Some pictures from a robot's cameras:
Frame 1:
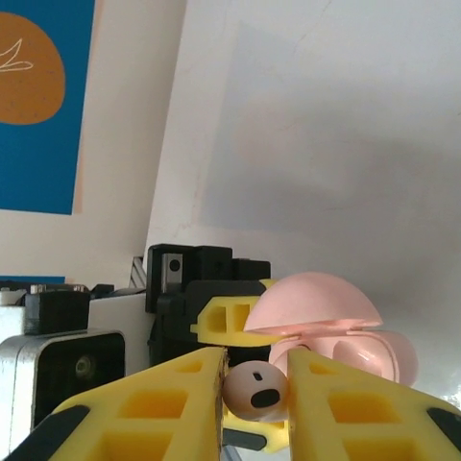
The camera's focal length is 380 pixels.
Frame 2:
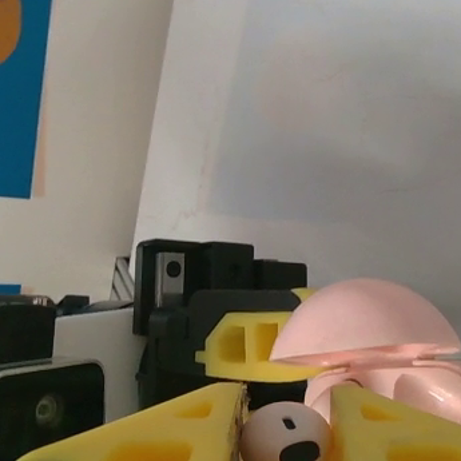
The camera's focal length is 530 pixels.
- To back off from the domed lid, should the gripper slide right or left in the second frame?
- left
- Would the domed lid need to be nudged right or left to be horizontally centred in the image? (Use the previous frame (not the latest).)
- left
